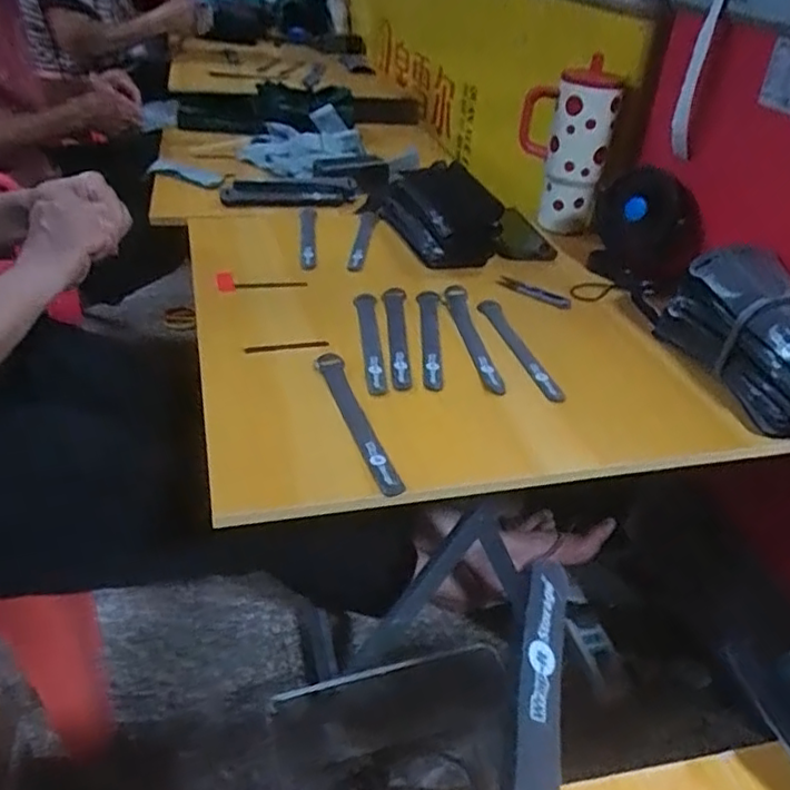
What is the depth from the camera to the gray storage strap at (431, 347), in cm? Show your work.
Edge pixels: (428, 291), (432, 391)
Actual size parallel to the image plane ≈ 10.9 cm
Size in pixels = sqrt((432 - 428)^2 + (391 - 291)^2) = 100 px
Focal length ≈ 700 px
Depth = focal length * actual size / size in pixels = 700 * 10.9 / 100 = 76.3 cm
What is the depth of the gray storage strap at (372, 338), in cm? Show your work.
Edge pixels: (363, 294), (378, 396)
Actual size parallel to the image plane ≈ 10.9 cm
Size in pixels = sqrt((378 - 363)^2 + (396 - 294)^2) = 103 px
Depth = focal length * actual size / size in pixels = 700 * 10.9 / 103 = 74.1 cm
